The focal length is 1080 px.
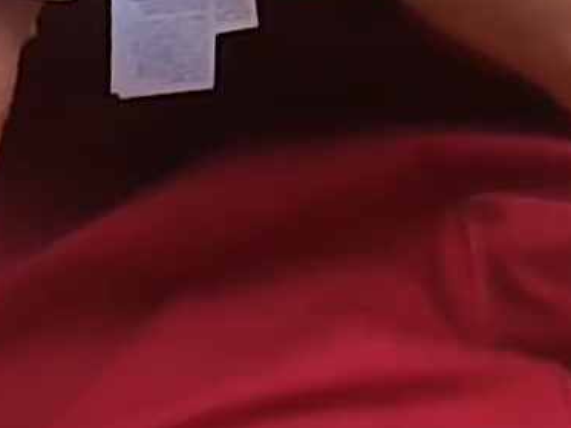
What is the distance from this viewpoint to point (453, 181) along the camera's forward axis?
1.282ft

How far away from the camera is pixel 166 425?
1.091 ft

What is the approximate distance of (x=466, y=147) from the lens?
388mm

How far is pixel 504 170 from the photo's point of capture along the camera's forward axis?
1.271 feet

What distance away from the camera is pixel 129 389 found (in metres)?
0.340

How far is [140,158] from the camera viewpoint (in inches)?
15.87

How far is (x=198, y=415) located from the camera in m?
0.333

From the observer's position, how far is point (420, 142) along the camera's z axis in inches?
15.37

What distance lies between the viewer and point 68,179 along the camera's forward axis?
0.397 m

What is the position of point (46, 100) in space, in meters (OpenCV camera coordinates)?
(-0.088, -0.042, 0.391)
